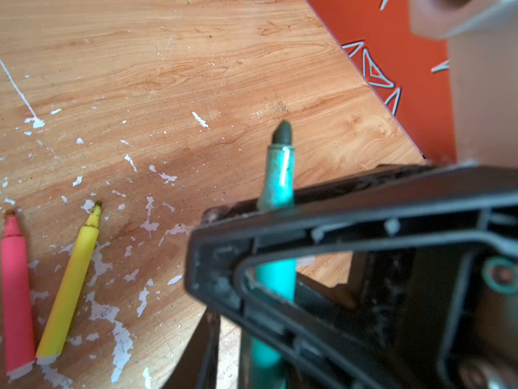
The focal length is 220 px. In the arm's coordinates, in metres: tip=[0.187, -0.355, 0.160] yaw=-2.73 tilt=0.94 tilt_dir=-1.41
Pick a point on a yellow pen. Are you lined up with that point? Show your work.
Yellow pen: at (59, 322)
Spot straight below the gripper: (197, 303)
Offset right in the picture ≈ -0.109 m
Offset up in the picture ≈ -0.010 m
Picture right, in the arm's axes = (cos(yaw), sin(yaw)) = (cos(-2.73), sin(-2.73)) = (-0.916, -0.400)
Picture up, in the arm's axes = (-sin(yaw), cos(yaw)) = (0.400, -0.916)
Move = offset right × picture right + offset up × picture up = -0.109 × (-0.916, -0.400) + (-0.010) × (0.400, -0.916) = (0.096, 0.053) m
Goal = tip + move = (0.187, -0.355) + (0.096, 0.053) = (0.283, -0.302) m
Distance to move = √(0.096² + 0.053²) = 0.110 m
Lined up (within 0.02 m)? 0.110 ≥ 0.02, so no
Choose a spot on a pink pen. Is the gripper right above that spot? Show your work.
Pink pen: at (16, 281)
Spot straight below the gripper: (197, 303)
Offset right in the picture ≈ -0.146 m
Offset up in the picture ≈ 0.018 m
Picture right, in the arm's axes = (cos(yaw), sin(yaw)) = (cos(-2.73), sin(-2.73)) = (-0.916, -0.400)
Picture up, in the arm's axes = (-sin(yaw), cos(yaw)) = (0.400, -0.916)
Move = offset right × picture right + offset up × picture up = -0.146 × (-0.916, -0.400) + 0.018 × (0.400, -0.916) = (0.141, 0.042) m
Goal = tip + move = (0.187, -0.355) + (0.141, 0.042) = (0.328, -0.313) m
Distance to move = √(0.141² + 0.042²) = 0.147 m
Lined up (within 0.02 m)? 0.147 ≥ 0.02, so no
